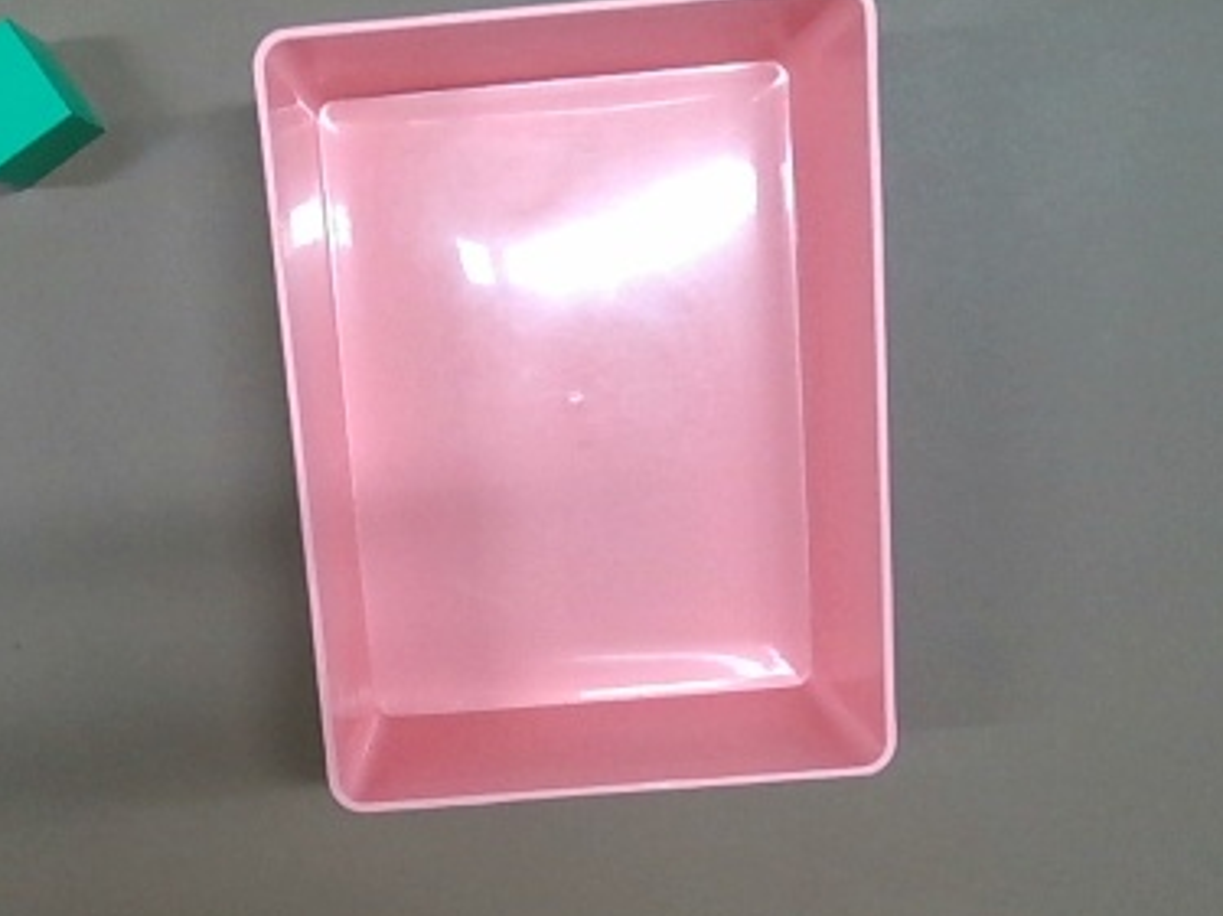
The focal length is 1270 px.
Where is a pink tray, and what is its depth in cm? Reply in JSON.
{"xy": [582, 233], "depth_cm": 59.2}
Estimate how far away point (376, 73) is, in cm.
54.8
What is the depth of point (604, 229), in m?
0.59
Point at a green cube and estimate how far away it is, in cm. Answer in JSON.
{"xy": [4, 96], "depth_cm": 53.8}
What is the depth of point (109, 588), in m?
0.63
